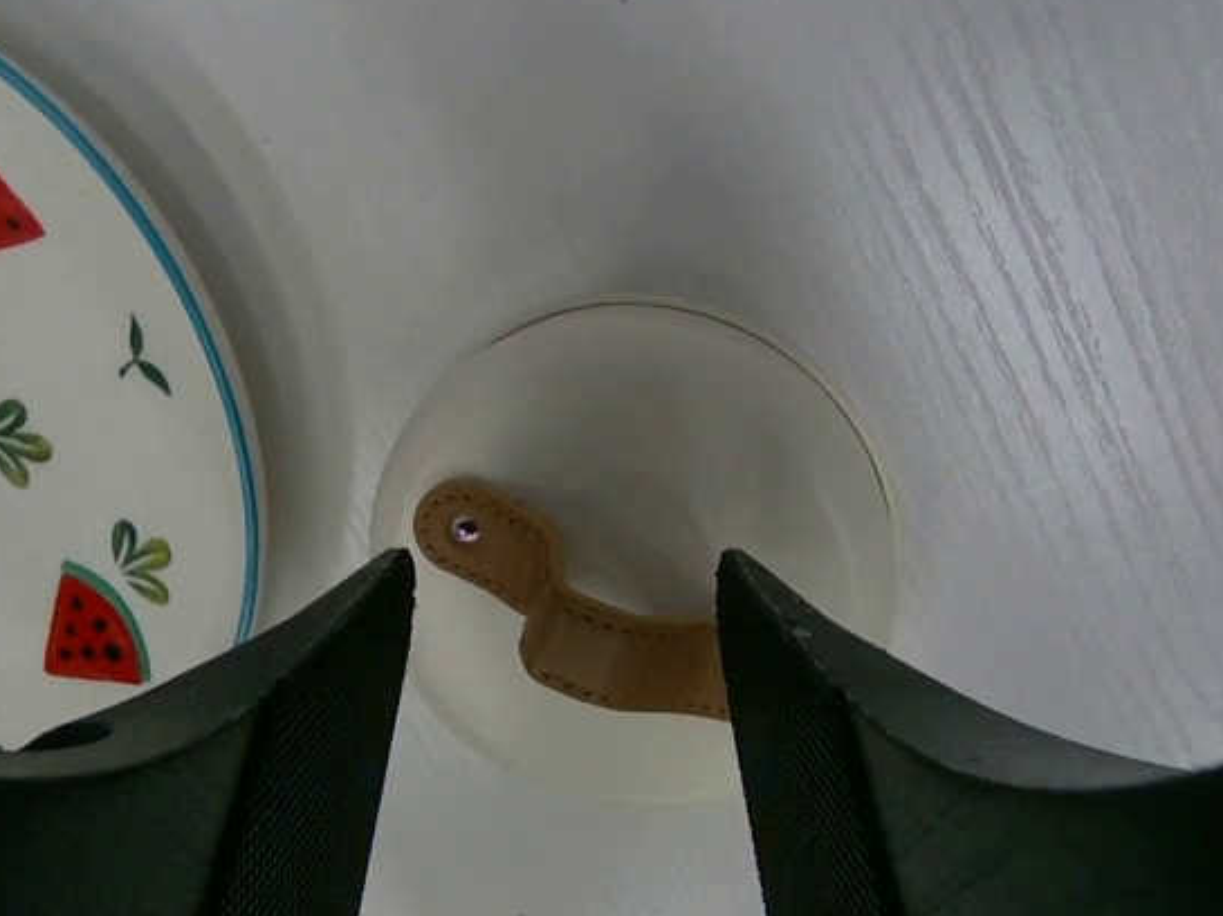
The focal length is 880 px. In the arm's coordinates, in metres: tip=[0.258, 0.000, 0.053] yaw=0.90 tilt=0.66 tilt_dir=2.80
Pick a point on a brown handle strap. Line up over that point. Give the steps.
Brown handle strap: at (609, 658)
Spot straight below the gripper: (582, 529)
Offset right in the picture ≈ 0.008 m
Offset up in the picture ≈ -0.017 m
Picture right, in the arm's axes = (cos(yaw), sin(yaw)) = (cos(0.90), sin(0.90)) = (0.622, 0.783)
Picture up, in the arm's axes = (-sin(yaw), cos(yaw)) = (-0.783, 0.622)
Move = offset right × picture right + offset up × picture up = 0.008 × (0.622, 0.783) + (-0.017) × (-0.783, 0.622) = (0.018, -0.004) m
New position = tip + move = (0.258, 0.000) + (0.018, -0.004) = (0.276, -0.004) m
Length of the move = √(0.018² + (-0.004)²) = 0.018 m
Already lined up (within 0.02 m)? 0.018 < 0.02, so yes
